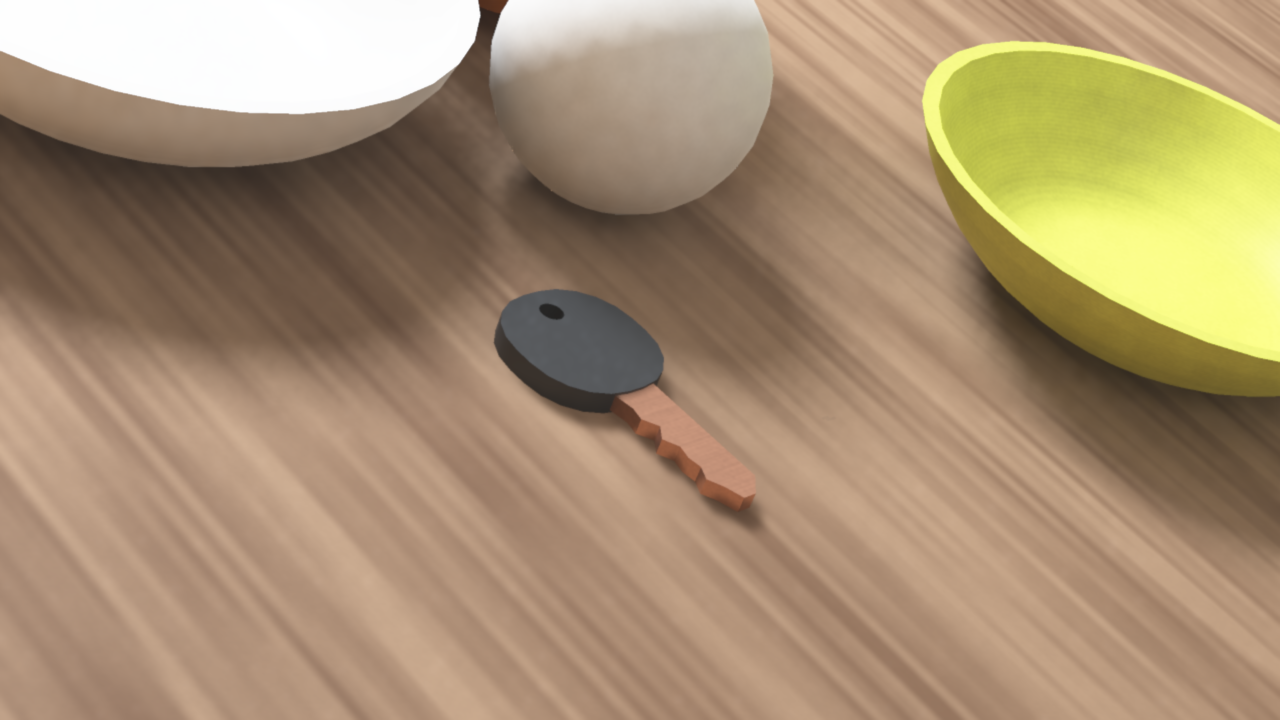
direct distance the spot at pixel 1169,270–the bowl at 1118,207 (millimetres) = 19
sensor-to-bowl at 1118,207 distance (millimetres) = 462
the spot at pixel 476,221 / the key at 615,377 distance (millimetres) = 45
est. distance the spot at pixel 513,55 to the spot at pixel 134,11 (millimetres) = 66
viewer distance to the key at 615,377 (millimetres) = 364
